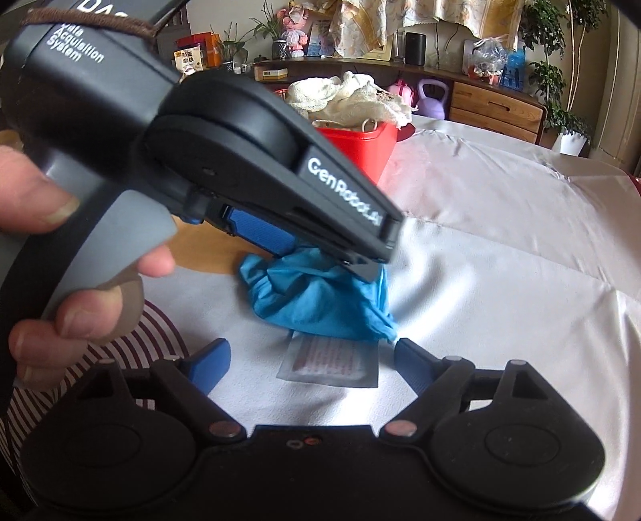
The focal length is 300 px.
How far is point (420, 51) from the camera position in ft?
4.12

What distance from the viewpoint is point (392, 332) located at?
0.485 ft

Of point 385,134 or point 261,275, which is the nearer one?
point 261,275

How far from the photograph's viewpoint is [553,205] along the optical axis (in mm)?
269

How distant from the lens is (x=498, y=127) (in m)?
1.16

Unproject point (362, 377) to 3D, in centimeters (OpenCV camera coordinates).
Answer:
(2.3, 5.1, 13.8)

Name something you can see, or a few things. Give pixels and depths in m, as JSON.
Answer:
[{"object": "glove", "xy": [321, 301], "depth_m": 0.164}, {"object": "small flat sachet", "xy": [333, 361], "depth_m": 0.145}]

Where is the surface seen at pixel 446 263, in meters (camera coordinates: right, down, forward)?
(0.094, -0.007, 0.199)

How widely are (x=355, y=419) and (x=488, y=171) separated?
33.9 centimetres

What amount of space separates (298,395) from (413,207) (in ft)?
0.63

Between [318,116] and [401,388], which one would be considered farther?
[318,116]

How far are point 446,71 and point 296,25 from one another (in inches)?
37.84

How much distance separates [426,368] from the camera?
0.10 metres

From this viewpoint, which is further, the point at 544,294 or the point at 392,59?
the point at 392,59

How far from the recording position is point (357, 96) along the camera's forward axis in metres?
0.25

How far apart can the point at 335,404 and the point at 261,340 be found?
56 mm

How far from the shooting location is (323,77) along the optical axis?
4.955 ft

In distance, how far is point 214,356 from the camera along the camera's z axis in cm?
11.4
